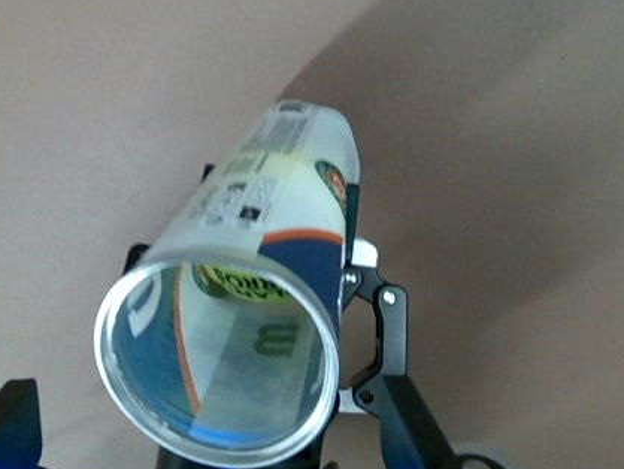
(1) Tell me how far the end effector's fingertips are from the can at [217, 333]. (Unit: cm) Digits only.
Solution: 4.8
